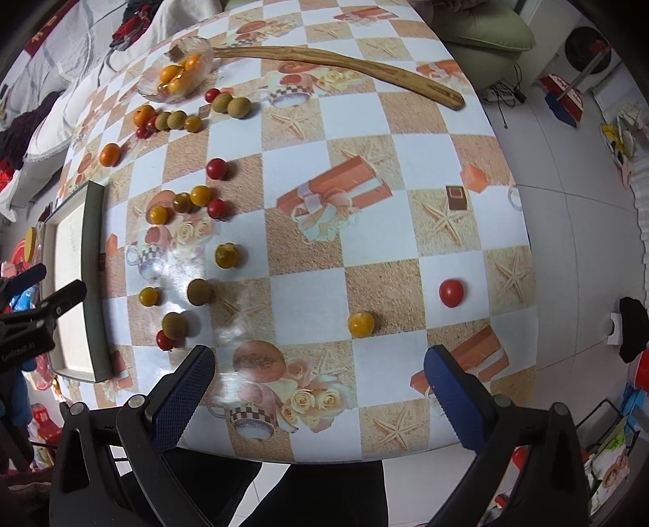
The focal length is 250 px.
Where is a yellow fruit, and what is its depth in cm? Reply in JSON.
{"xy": [360, 323], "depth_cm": 19.2}
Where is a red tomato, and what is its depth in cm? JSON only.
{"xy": [450, 292], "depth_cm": 18.3}
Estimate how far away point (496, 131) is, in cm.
73.6
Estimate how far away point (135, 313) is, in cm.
24.0
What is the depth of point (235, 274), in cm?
22.5
